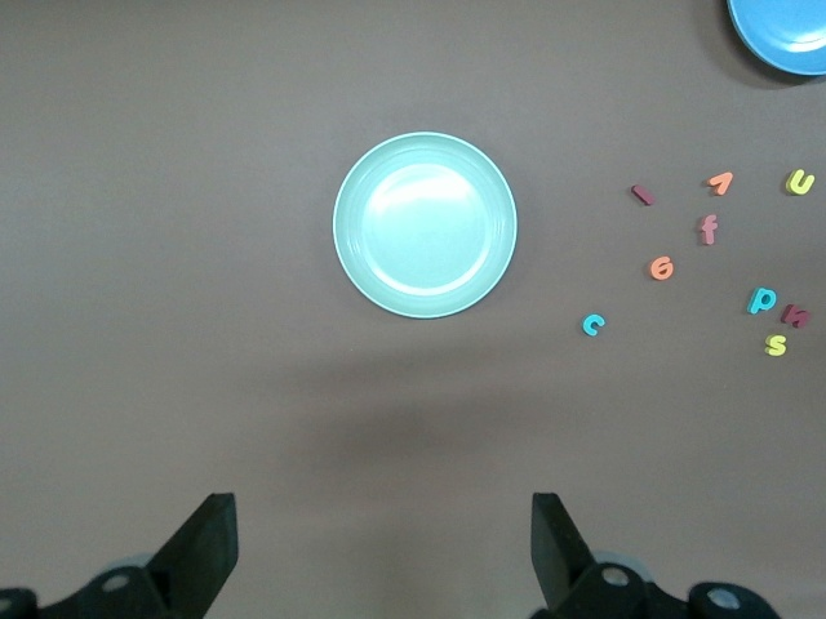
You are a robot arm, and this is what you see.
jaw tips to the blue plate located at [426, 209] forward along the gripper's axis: 0.403 metres
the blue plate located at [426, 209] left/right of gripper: right
